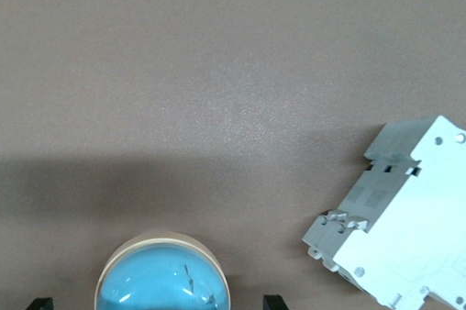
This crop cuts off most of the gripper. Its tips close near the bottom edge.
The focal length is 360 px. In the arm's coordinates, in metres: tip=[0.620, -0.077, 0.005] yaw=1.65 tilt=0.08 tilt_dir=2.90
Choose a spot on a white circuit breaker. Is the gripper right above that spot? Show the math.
White circuit breaker: at (400, 227)
Where the gripper would land: (158, 303)
Offset right in the image ≈ 0.097 m
Offset up in the image ≈ 0.038 m
Image right, in the arm's axes = (cos(yaw), sin(yaw)) = (cos(1.65), sin(1.65)) = (-0.079, 0.997)
Image up, in the arm's axes = (-sin(yaw), cos(yaw)) = (-0.997, -0.079)
Move = offset right × image right + offset up × image up = 0.097 × (-0.079, 0.997) + 0.038 × (-0.997, -0.079) = (-0.046, 0.094) m
Goal = tip + move = (0.620, -0.077) + (-0.046, 0.094) = (0.574, 0.017) m
Length of the move = √((-0.046)² + 0.094²) = 0.105 m
Lined up (within 0.02 m)? 0.105 ≥ 0.02, so no
